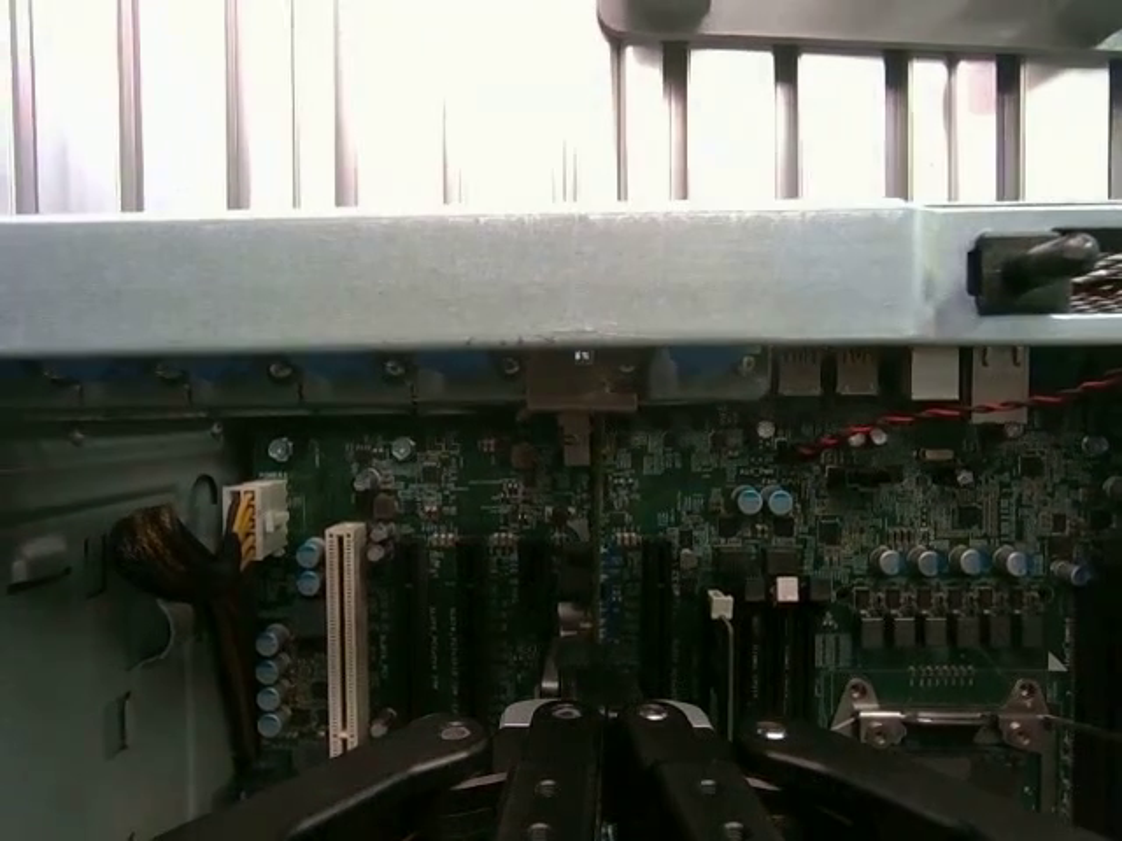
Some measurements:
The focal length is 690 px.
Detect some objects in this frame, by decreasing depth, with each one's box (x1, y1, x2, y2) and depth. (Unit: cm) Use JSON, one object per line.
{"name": "green computer motherboard", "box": [252, 398, 1113, 815], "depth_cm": 22.9}
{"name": "black cable bundle", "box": [109, 505, 258, 776], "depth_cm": 16.7}

